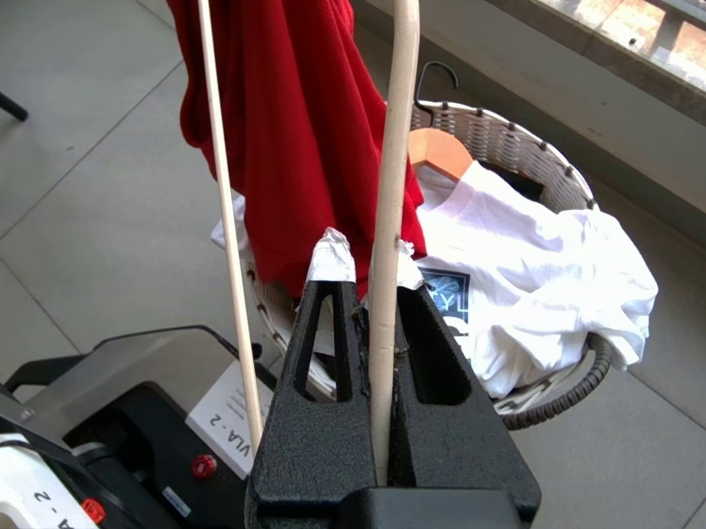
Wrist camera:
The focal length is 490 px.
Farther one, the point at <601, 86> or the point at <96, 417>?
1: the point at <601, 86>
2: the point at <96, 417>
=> 1
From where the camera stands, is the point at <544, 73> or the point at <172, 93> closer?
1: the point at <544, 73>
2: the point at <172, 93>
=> 1
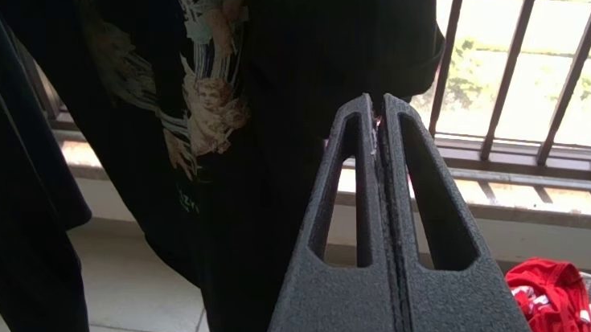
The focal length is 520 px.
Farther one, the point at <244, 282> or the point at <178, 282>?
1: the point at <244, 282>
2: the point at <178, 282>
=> 2
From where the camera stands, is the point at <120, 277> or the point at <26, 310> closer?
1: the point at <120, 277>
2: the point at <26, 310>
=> 2
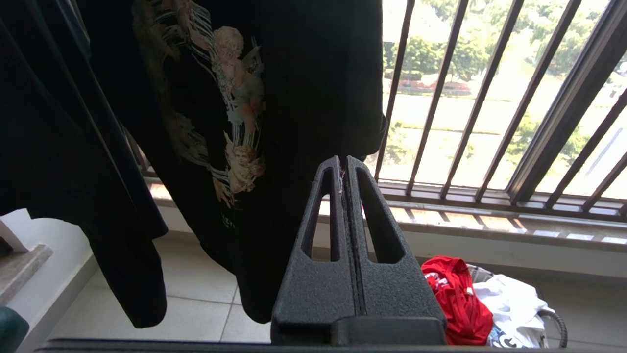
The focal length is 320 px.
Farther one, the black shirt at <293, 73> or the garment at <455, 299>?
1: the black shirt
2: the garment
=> 2
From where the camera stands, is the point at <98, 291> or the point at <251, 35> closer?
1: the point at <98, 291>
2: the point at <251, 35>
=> 2
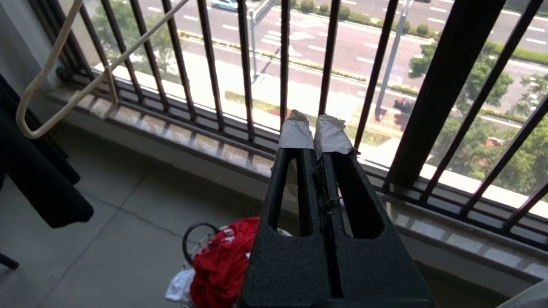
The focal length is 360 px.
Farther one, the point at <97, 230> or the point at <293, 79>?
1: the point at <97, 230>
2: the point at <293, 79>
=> 1
